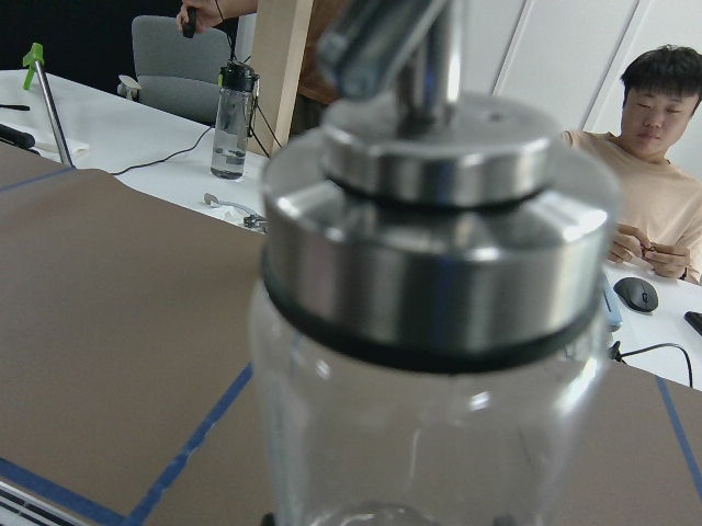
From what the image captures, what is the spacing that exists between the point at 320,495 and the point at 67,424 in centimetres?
20.5

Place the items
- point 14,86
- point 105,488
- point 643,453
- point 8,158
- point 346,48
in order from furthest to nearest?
point 14,86 > point 8,158 > point 643,453 > point 105,488 > point 346,48

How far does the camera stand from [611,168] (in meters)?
1.42

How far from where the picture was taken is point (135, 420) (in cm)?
36.1

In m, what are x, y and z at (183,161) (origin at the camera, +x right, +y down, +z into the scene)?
(-0.373, -0.221, 1.122)

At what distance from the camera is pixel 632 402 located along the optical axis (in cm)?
52.6

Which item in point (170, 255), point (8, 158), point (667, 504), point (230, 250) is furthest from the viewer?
point (8, 158)

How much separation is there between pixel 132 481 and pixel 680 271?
4.161 ft

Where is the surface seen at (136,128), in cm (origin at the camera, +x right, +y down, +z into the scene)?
(-52.8, -32.5, 124.1)

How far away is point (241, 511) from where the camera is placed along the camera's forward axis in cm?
32.0

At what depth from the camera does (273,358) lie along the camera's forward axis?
1.055 ft

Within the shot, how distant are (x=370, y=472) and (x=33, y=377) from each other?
10.89 inches

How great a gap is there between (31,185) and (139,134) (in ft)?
2.03

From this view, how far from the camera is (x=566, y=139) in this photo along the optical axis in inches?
59.18

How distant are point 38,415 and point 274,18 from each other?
1.06 meters

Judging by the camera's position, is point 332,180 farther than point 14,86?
No

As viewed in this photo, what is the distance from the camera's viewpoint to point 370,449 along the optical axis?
0.25 meters

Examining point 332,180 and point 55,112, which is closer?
point 332,180

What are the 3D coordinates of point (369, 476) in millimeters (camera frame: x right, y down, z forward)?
(8, 103, 242)

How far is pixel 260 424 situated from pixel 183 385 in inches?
2.79

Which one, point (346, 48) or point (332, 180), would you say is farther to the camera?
point (332, 180)

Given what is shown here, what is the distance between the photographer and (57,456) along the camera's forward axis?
32.3 centimetres

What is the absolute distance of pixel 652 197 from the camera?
1.39 meters
